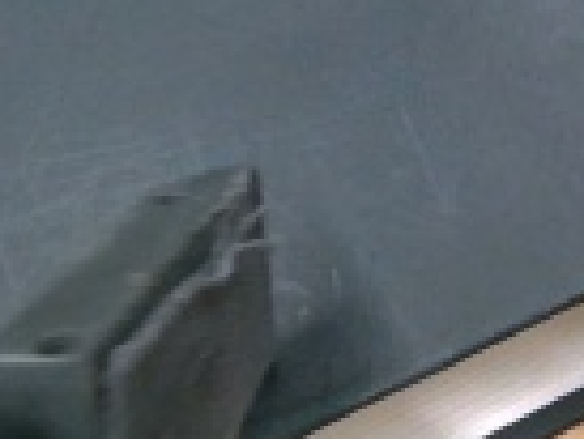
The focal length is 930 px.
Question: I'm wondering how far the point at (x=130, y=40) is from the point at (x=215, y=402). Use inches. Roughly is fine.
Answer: 3 inches

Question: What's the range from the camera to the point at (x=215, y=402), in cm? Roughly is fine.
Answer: 8 centimetres

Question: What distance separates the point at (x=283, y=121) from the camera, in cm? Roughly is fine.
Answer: 12 centimetres

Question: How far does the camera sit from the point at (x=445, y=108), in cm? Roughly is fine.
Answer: 12 centimetres

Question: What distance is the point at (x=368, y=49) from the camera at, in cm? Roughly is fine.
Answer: 13 centimetres

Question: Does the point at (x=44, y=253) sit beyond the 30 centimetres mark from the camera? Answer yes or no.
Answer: No

